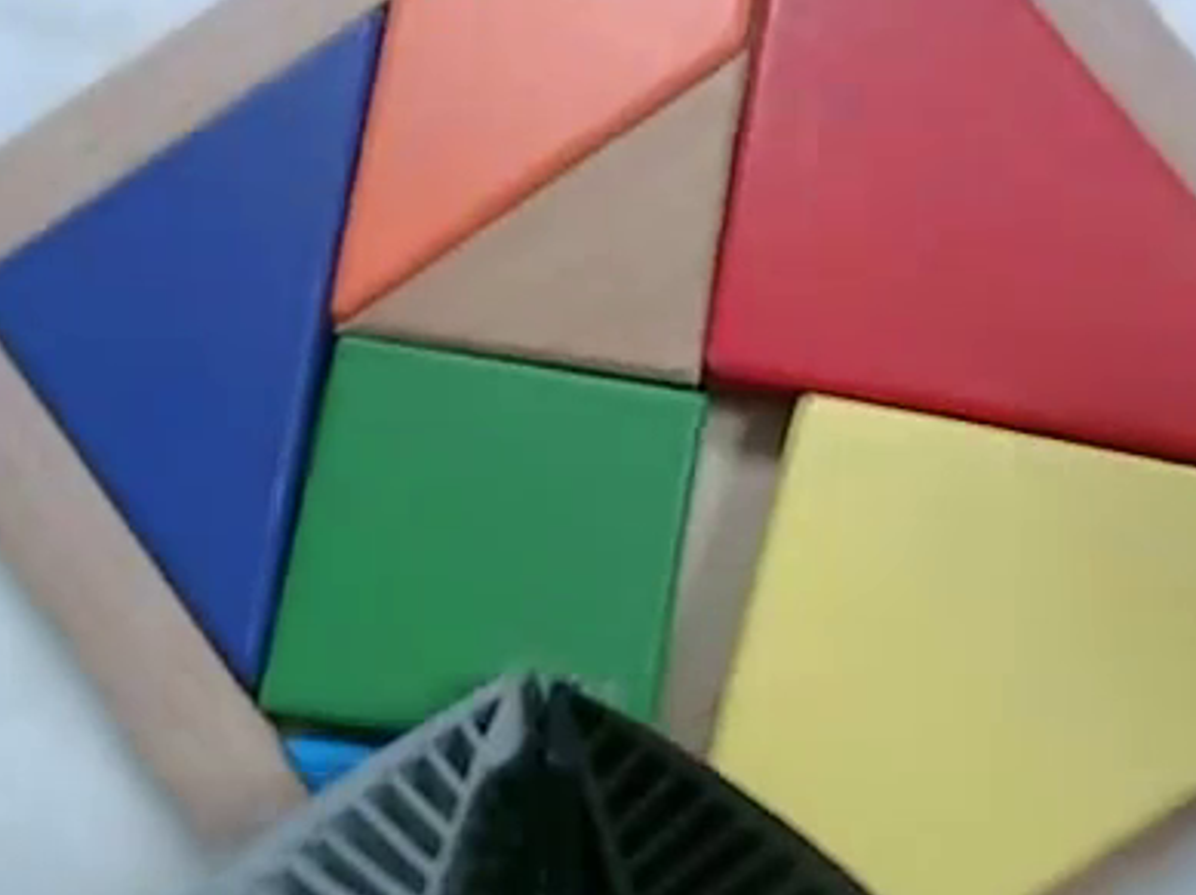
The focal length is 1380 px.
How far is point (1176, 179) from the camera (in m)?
0.14
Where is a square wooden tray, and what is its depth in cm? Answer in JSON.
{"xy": [75, 521], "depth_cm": 13.5}
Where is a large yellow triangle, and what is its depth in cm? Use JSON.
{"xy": [1053, 662], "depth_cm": 12.8}
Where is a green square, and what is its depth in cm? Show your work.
Position in the image: (481, 521)
Endpoints: (295, 523), (674, 585)
Size in the image = sqrt((674 - 295)**2 + (585 - 523)**2) = 384 px
Real size ~ 3.7 cm
Distance from the camera = focal length * real size / size in the image = 1380 * 3.7 / 384 = 13.3 cm
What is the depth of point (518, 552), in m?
0.13
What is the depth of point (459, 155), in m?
0.14
